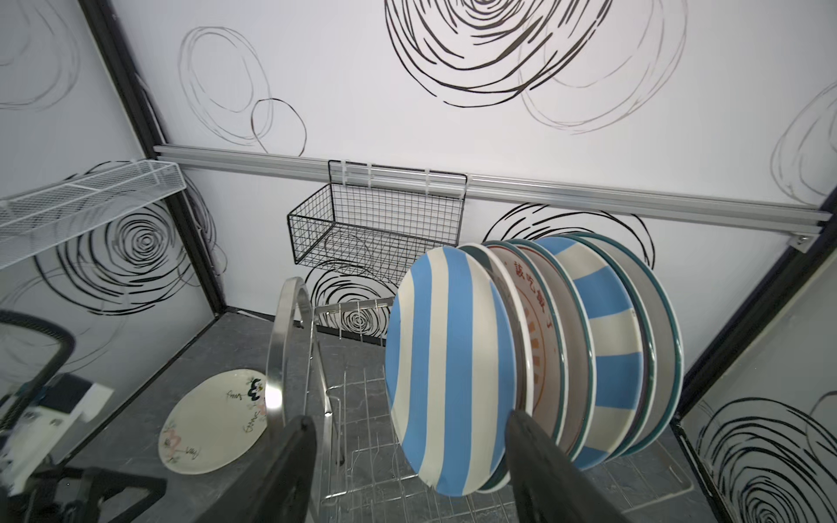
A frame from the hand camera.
| the blue-cream striped plate located at (451, 367) depth along approach from the gripper tips | 0.130 meters |
| the blue-cream striped plate located at (451, 367) left/right of gripper | right |
